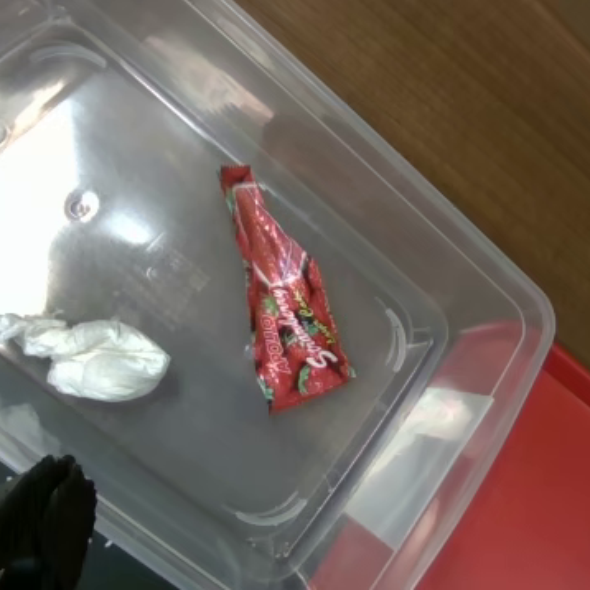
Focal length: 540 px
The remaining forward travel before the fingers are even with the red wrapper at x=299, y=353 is 0.18m.
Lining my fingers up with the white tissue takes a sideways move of 0.11m left.
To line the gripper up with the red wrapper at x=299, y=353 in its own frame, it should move 0.03m left and 0.09m down.
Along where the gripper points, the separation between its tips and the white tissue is 0.14m.
